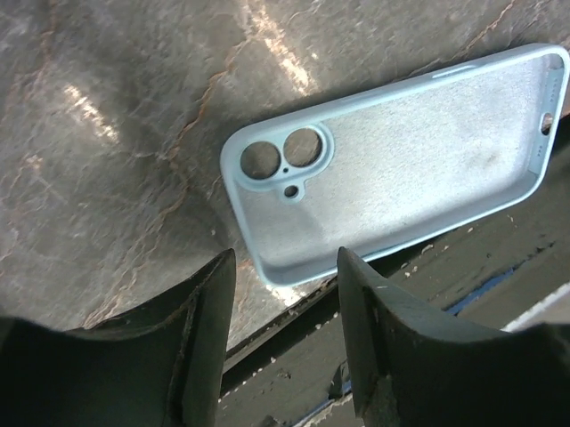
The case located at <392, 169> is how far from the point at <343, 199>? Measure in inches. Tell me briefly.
The distance is about 1.0 in.

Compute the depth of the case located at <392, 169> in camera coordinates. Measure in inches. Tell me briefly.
It's 6.3 in away.

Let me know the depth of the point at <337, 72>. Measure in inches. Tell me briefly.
It's roughly 5.2 in from the lens.

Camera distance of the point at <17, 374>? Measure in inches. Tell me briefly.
Roughly 1.4 in.

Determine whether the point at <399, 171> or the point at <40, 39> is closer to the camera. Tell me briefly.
The point at <40, 39> is nearer the lens.

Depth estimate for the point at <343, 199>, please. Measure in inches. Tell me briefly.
The camera is 6.3 in from the point at <343, 199>.

